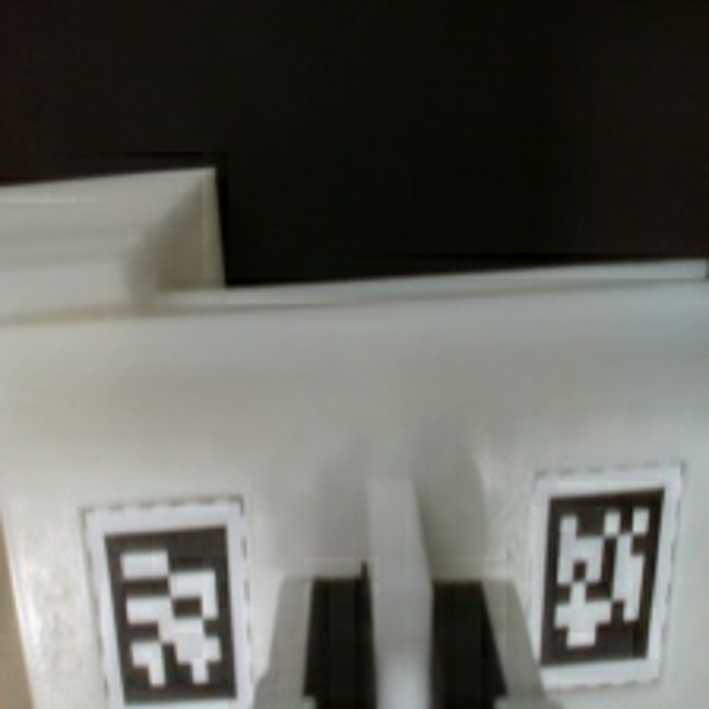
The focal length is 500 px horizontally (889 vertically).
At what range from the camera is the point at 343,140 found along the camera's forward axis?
0.126m

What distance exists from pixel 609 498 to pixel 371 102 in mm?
76

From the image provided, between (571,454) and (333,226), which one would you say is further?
(333,226)

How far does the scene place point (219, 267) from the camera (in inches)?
5.11

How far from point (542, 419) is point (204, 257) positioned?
0.085m

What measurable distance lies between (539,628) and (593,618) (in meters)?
0.013

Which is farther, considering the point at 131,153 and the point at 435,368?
the point at 131,153

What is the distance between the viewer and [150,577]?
111 millimetres

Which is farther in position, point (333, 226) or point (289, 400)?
point (333, 226)

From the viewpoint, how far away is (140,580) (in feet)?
0.364

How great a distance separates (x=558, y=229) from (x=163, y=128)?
0.102m

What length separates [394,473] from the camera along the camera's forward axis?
4.27 inches

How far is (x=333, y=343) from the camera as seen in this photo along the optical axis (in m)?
0.103

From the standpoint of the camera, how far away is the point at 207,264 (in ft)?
0.422

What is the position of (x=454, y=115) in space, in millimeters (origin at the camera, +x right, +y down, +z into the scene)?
(24, -33, 126)

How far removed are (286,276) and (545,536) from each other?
0.073 meters

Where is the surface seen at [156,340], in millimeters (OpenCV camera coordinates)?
(-41, -1, 101)

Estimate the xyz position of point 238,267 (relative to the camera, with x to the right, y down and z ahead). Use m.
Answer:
(-0.032, -0.012, 0.131)

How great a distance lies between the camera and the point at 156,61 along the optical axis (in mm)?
122

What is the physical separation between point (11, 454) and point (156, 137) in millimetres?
52

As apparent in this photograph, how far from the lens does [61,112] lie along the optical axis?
12.4cm
